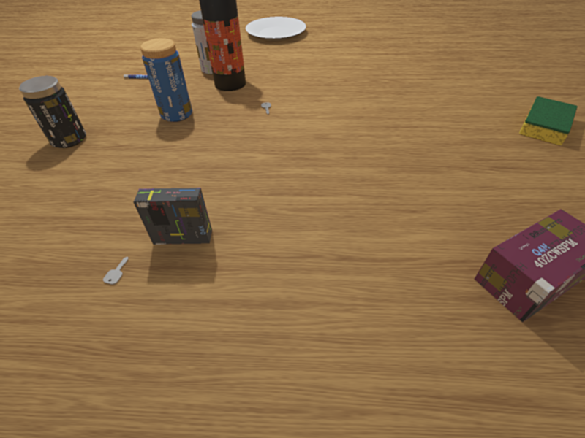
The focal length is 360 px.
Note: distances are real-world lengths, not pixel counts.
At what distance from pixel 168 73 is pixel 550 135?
0.718m

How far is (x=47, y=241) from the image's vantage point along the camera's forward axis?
0.524 meters

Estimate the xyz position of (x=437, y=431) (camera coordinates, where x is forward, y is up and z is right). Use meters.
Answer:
(0.346, -0.205, 0.140)

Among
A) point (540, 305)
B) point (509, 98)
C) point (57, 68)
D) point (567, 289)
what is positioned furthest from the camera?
point (57, 68)

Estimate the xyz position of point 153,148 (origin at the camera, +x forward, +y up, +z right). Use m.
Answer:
(0.684, 0.135, -0.264)

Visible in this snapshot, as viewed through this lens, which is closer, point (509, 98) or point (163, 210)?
point (163, 210)

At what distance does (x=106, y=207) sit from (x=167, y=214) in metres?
0.168

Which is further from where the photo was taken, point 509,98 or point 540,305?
point 509,98

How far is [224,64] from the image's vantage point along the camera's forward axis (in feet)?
2.606

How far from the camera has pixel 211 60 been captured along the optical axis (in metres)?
0.801

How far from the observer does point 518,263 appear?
1.319ft

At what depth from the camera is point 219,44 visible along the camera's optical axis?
2.508ft

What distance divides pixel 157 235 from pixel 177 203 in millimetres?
75

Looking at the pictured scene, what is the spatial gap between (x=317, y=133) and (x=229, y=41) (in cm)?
28.5

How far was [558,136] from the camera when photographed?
0.655m

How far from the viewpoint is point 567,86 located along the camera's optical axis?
82.2 centimetres

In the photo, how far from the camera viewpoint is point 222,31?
29.33 inches

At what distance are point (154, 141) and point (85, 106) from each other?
240 millimetres

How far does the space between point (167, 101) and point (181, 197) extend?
0.341 m

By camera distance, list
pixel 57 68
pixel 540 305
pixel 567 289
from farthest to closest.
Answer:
pixel 57 68 > pixel 567 289 > pixel 540 305

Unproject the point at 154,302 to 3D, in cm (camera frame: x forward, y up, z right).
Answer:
(45.0, -10.5, -17.3)

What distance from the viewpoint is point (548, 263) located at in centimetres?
40.1
